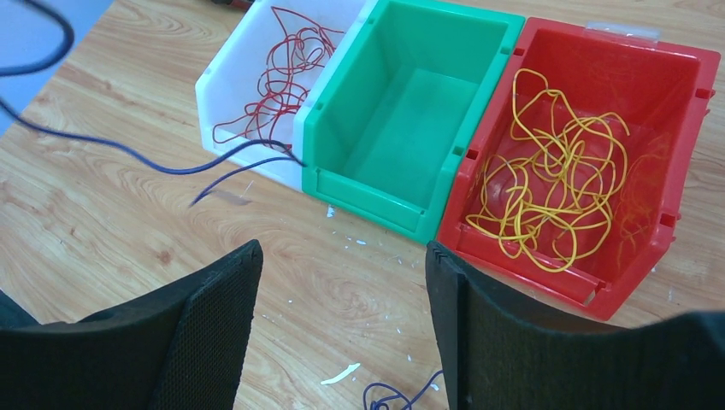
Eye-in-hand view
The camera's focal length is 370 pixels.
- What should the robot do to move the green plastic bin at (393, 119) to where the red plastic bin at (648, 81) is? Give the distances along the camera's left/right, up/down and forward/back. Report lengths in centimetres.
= right 17.2 / up 0.6 / back 9.6
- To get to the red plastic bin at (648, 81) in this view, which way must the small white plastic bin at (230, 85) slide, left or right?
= right
